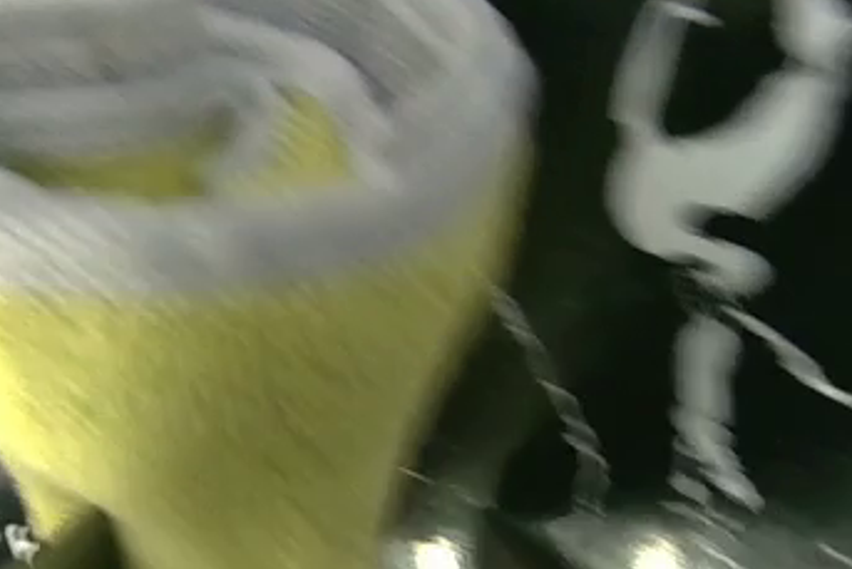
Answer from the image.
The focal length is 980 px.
From the fingertips, the distance to the towel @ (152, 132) comes to 6.5cm.
